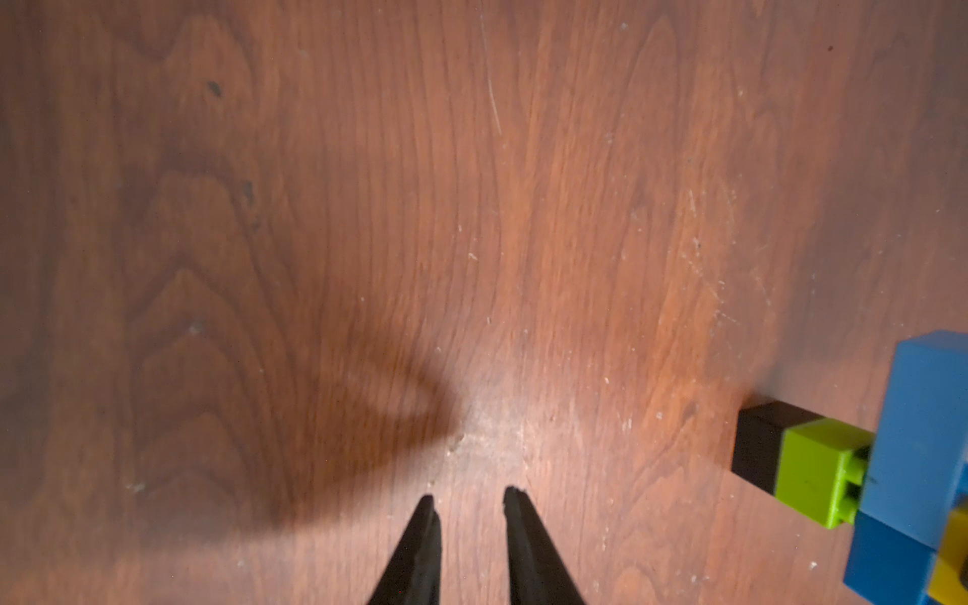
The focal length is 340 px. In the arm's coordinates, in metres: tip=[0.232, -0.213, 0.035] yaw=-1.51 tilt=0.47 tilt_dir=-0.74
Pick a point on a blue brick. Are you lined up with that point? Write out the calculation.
Blue brick: pixel (875, 559)
Spot straight below the gripper: (456, 452)
Error right in the picture ≈ 0.149 m
Error up in the picture ≈ -0.044 m
Picture right, in the arm's axes = (cos(yaw), sin(yaw)) = (cos(-1.51), sin(-1.51)) = (0.061, -0.998)
Picture up, in the arm's axes = (-sin(yaw), cos(yaw)) = (0.998, 0.061)
Move = error right × picture right + error up × picture up = 0.149 × (0.061, -0.998) + (-0.044) × (0.998, 0.061) = (-0.035, -0.151) m
New position = tip + move = (0.232, -0.213) + (-0.035, -0.151) = (0.197, -0.364) m
Length of the move = √((-0.035)² + (-0.151)²) = 0.155 m
Lined up (within 0.02 m)? 0.155 ≥ 0.02, so no
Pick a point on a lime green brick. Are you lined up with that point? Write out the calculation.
Lime green brick: pixel (825, 450)
Spot straight below the gripper: (456, 452)
Error right in the picture ≈ 0.147 m
Error up in the picture ≈ -0.012 m
Picture right, in the arm's axes = (cos(yaw), sin(yaw)) = (cos(-1.51), sin(-1.51)) = (0.061, -0.998)
Picture up, in the arm's axes = (-sin(yaw), cos(yaw)) = (0.998, 0.061)
Move = error right × picture right + error up × picture up = 0.147 × (0.061, -0.998) + (-0.012) × (0.998, 0.061) = (-0.003, -0.147) m
New position = tip + move = (0.232, -0.213) + (-0.003, -0.147) = (0.229, -0.360) m
Length of the move = √((-0.003)² + (-0.147)²) = 0.147 m
Lined up (within 0.02 m)? 0.147 ≥ 0.02, so no
